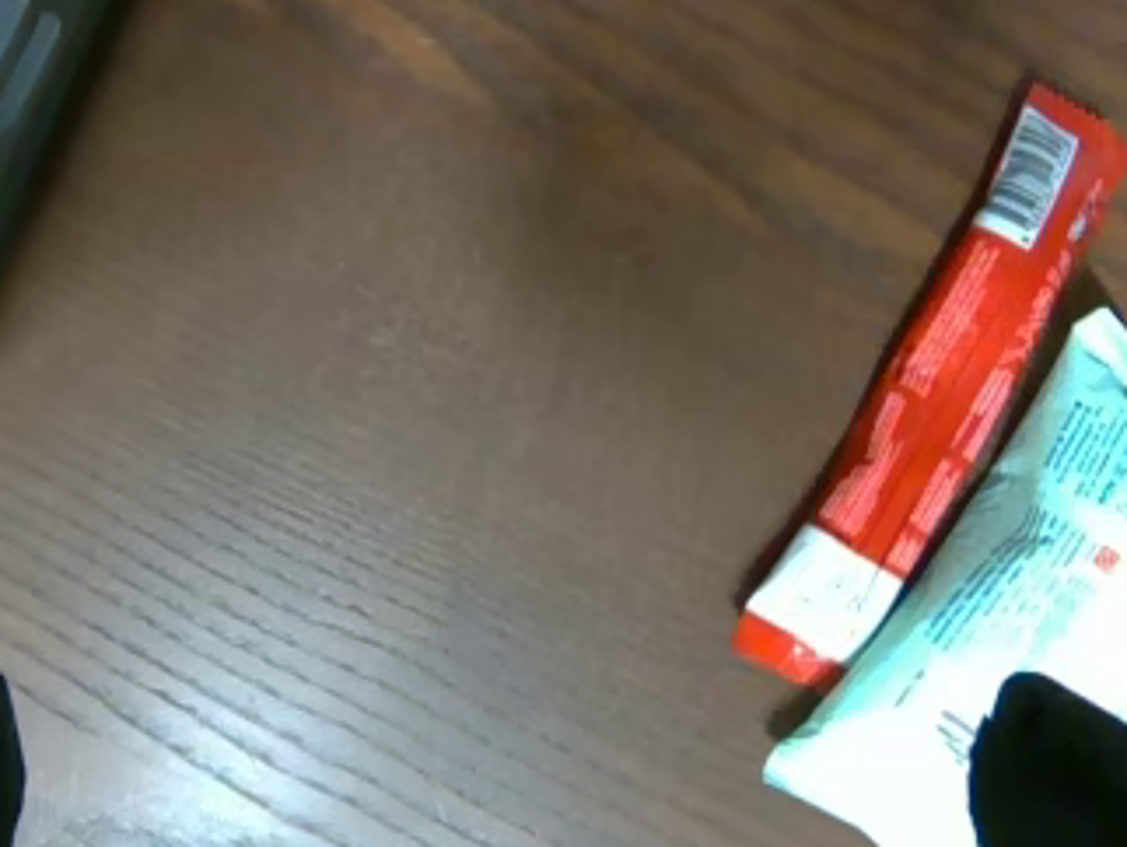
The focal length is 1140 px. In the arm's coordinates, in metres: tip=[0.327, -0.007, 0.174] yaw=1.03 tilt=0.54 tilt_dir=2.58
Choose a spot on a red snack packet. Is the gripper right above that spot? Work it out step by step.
Red snack packet: pixel (925, 421)
Going straight down, the gripper lands at: (473, 531)
Gap right in the image ~ 0.107 m
Gap up in the image ~ 0.028 m
Image right, in the arm's axes = (cos(yaw), sin(yaw)) = (cos(1.03), sin(1.03)) = (0.515, 0.857)
Image up, in the arm's axes = (-sin(yaw), cos(yaw)) = (-0.857, 0.515)
Move = gap right * image right + gap up * image up = 0.107 * (0.515, 0.857) + 0.028 * (-0.857, 0.515) = (0.031, 0.106) m
Goal = tip + move = (0.327, -0.007) + (0.031, 0.106) = (0.358, 0.099) m
Length of the move = sqrt(0.031**2 + 0.106**2) = 0.110 m
Lined up (within 0.02 m)? 0.110 >= 0.02, so no
